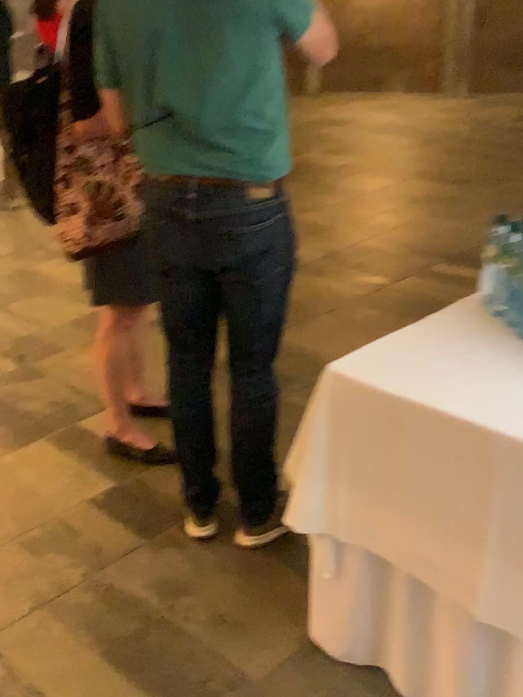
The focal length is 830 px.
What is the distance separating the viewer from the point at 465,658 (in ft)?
5.50

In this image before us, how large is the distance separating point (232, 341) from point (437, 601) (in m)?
0.83

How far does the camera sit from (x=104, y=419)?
9.89 feet

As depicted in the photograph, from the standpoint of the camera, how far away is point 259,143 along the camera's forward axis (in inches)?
72.9

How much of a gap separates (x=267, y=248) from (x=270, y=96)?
0.34 m

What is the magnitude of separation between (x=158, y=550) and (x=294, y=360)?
0.67 metres

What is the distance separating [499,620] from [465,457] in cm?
32

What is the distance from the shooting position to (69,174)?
229 centimetres

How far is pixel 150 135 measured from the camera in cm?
206

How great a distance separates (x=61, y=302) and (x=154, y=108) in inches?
90.0

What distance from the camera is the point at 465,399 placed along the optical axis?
5.03ft

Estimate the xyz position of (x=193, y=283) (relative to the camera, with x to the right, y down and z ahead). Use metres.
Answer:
(-0.19, -0.18, 2.26)

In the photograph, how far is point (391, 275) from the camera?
167 inches

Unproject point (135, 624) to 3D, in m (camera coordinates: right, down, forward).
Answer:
(-0.31, 0.69, 2.04)

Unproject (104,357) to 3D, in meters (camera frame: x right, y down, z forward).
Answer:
(-0.66, 0.03, 3.45)

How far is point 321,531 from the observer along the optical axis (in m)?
1.84

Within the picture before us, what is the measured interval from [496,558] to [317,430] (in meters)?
0.47

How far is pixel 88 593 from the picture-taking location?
2.15 metres

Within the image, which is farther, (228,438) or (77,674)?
(228,438)
